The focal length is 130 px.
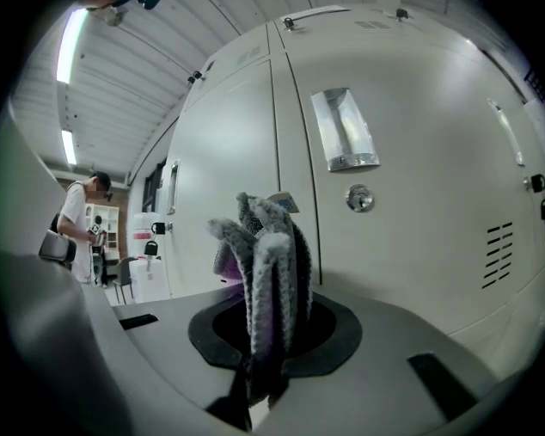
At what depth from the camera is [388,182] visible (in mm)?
75

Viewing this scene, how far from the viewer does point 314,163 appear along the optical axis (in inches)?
4.02

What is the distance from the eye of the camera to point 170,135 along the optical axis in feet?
5.23

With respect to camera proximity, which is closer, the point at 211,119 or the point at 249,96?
the point at 249,96

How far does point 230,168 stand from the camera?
145 mm

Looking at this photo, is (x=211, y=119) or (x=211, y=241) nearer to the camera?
(x=211, y=241)

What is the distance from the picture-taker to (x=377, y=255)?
0.08m

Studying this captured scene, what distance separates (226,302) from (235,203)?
0.10m

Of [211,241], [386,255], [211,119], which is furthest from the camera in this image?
[211,119]

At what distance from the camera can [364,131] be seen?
0.274 ft

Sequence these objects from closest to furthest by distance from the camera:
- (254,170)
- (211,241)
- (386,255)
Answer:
(386,255) < (254,170) < (211,241)

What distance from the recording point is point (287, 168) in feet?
0.37

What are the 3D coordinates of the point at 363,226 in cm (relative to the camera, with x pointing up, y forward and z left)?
(-0.6, 8.3, -6.6)

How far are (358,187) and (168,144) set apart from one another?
2.85 m

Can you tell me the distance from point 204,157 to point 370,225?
0.719 feet

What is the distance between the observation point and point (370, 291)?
7.6cm

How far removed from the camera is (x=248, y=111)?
0.14 metres

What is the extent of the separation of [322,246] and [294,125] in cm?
11.7

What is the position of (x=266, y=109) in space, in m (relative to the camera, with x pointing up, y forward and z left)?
(0.131, 0.130, 0.008)

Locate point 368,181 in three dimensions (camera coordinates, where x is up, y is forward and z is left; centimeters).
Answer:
(2.8, 8.3, -7.2)

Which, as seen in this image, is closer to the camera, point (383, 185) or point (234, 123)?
point (383, 185)

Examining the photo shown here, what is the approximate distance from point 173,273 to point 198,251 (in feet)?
0.35

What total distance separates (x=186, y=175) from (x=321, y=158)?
0.21 meters
